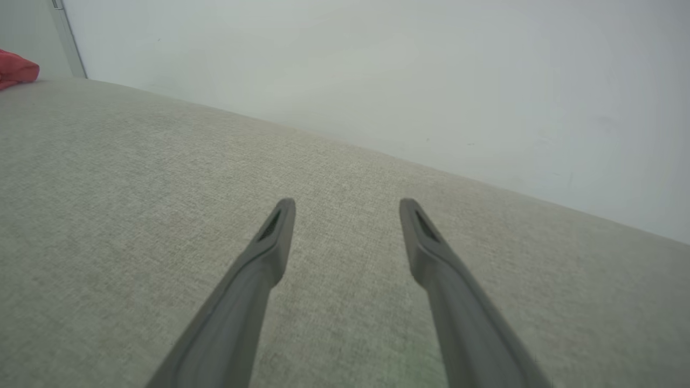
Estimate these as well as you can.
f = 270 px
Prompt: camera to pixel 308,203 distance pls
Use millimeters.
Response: 187

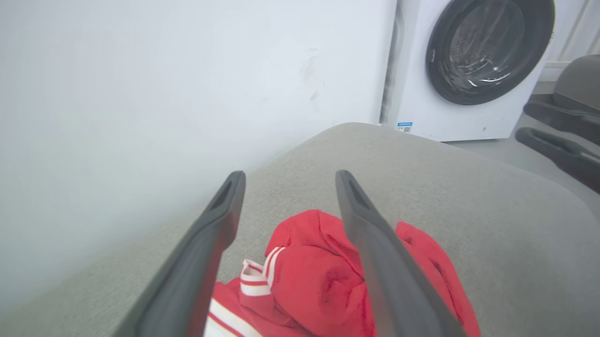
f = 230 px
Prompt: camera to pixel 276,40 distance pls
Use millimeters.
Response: 582

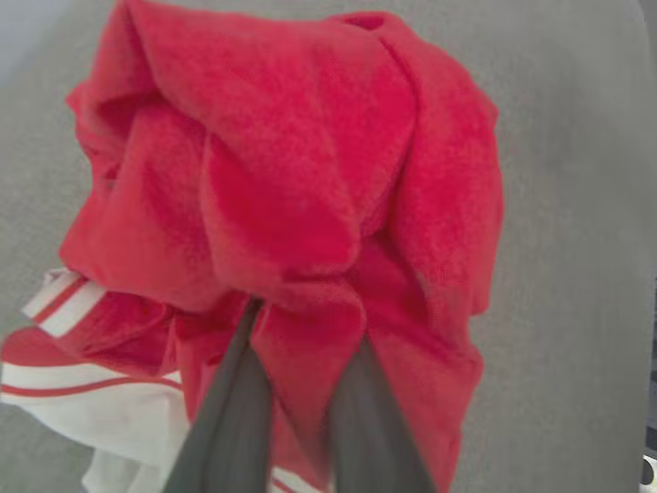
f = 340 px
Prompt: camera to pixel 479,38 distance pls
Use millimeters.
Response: 294

